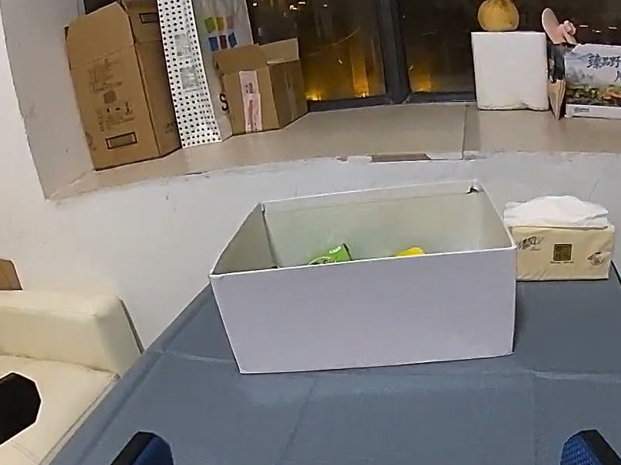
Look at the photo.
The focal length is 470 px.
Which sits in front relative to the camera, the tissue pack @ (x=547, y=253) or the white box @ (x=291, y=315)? The white box, it seems.
